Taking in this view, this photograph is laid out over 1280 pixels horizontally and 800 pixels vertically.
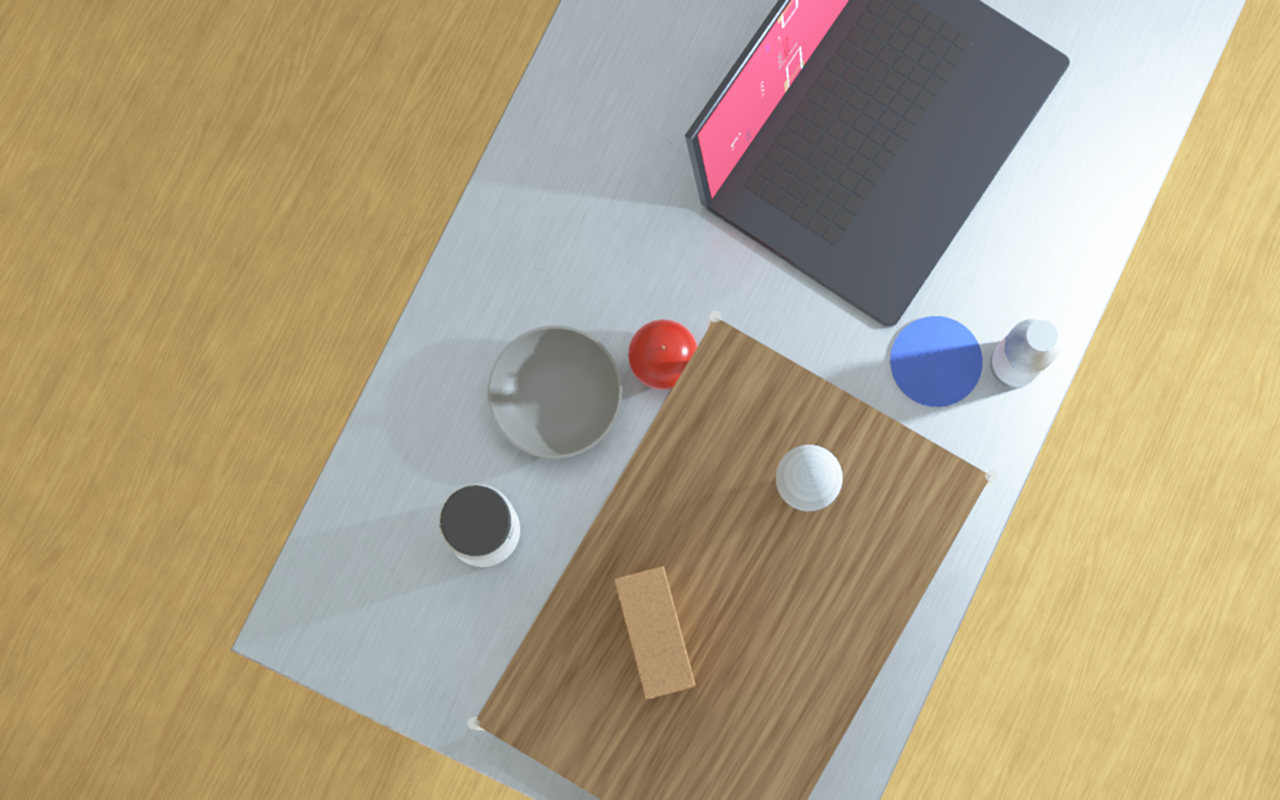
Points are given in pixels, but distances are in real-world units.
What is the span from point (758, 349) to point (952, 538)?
0.774 ft

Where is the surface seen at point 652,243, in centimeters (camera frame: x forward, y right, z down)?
(223.2, 1.3, -16.1)

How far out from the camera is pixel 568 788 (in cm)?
214.6

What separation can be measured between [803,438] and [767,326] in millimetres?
336

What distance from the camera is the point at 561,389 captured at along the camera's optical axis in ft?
7.23

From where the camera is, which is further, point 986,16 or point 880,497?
point 986,16

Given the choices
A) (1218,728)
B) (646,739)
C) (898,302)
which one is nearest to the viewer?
(646,739)

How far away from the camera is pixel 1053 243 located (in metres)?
2.23

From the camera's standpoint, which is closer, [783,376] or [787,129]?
[783,376]

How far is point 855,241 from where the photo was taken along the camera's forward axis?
2.22 metres

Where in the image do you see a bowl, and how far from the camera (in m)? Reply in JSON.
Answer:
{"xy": [554, 391], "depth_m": 2.204}

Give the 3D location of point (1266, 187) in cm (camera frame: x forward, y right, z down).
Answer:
(308.2, 88.8, -30.1)

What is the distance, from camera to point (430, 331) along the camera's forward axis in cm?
221.8

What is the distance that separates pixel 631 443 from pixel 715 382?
0.31m

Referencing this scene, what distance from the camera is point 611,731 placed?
1861 millimetres

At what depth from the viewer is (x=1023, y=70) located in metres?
2.25

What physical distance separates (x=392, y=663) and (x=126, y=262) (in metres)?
1.12

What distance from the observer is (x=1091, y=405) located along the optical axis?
3.03 meters

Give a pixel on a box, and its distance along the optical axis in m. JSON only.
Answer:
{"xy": [654, 632], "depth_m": 1.815}
